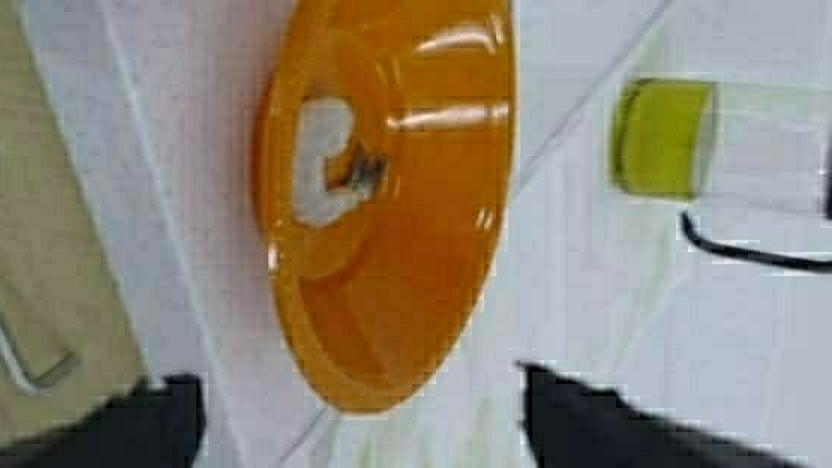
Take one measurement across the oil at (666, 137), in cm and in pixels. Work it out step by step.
Actual size ~ 6.2 cm
Edges: (612, 131), (699, 141)
Size in the image = sqrt((699 - 612)**2 + (141 - 131)**2) = 88 px
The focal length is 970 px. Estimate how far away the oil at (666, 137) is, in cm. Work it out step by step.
Distance = focal length * actual size / size in the image = 970 * 6.2 / 88 = 68.3 cm
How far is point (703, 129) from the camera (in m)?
0.630
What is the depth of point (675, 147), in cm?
63.9
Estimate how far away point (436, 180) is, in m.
0.405
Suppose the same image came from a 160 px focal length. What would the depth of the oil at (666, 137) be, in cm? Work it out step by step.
Distance = focal length * actual size / size in the image = 160 * 6.2 / 88 = 11.3 cm
